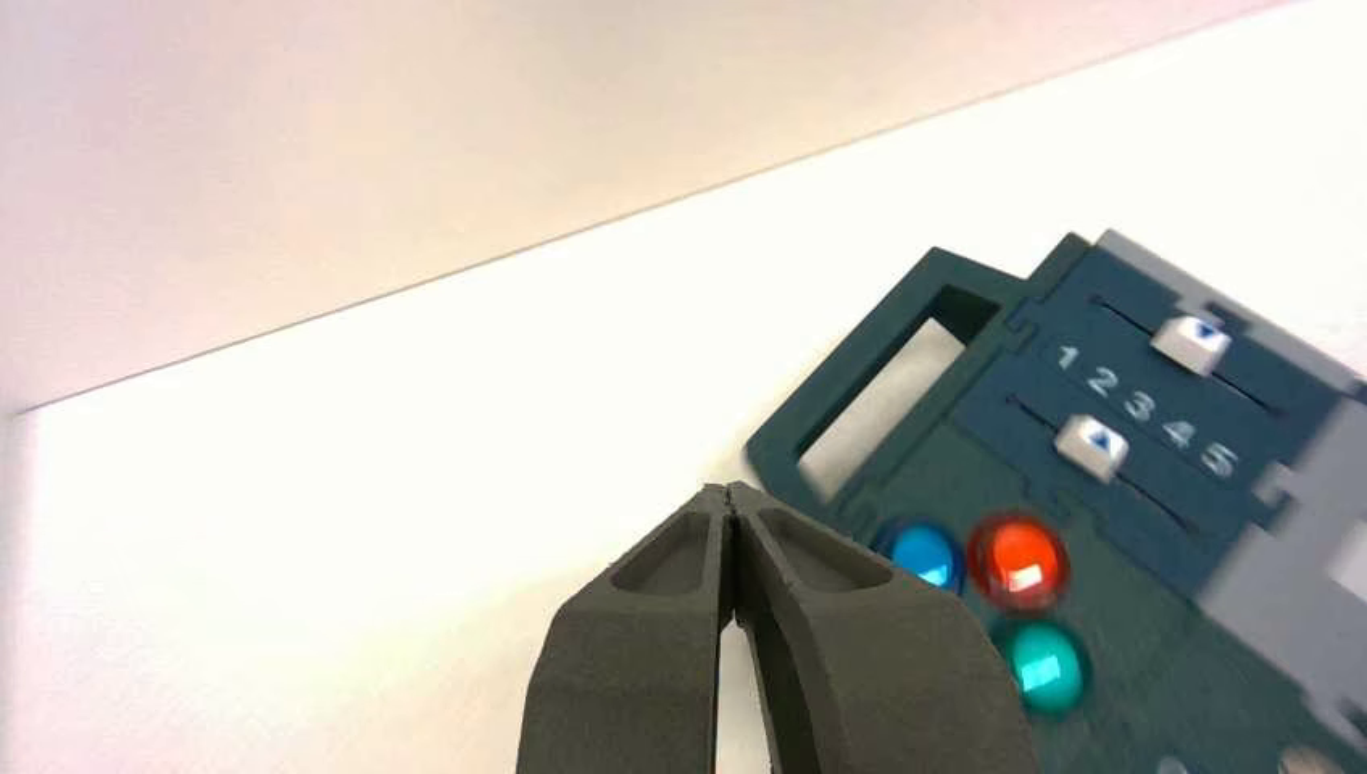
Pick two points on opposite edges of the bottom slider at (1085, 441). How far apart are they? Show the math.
Real size ~ 2.4 cm
Edge pixels: (1064, 427), (1121, 465)
Size in the image = sqrt((1121 - 1064)**2 + (465 - 427)**2) = 69 px
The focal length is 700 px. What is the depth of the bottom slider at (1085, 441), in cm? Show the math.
Depth = focal length * real size / size in the image = 700 * 2.4 / 69 = 24.3 cm
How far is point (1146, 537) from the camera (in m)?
0.251
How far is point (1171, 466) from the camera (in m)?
0.259
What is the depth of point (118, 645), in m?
0.370
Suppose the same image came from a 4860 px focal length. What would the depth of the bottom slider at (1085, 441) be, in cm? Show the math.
Depth = focal length * real size / size in the image = 4860 * 2.4 / 69 = 169.0 cm
